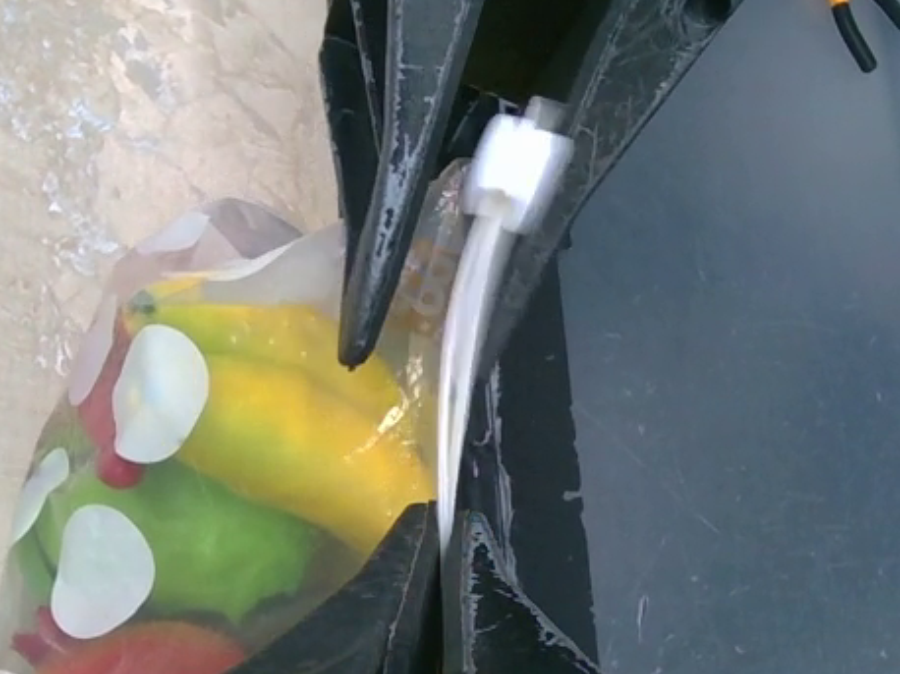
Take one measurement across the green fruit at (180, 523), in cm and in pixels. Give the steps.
Physical size ≈ 3.1 cm
Endpoints: (147, 606), (200, 475)
Apparent size = sqrt((200 - 147)^2 + (606 - 475)^2) = 141 px
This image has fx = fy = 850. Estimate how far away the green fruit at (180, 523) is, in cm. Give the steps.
Depth = focal length * physical size / apparent size = 850 * 3.1 / 141 = 18.7 cm
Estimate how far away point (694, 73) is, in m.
0.591
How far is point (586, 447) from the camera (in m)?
0.474
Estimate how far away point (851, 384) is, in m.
0.597
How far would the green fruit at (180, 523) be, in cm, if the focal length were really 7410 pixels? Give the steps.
Depth = focal length * physical size / apparent size = 7410 * 3.1 / 141 = 162.9 cm
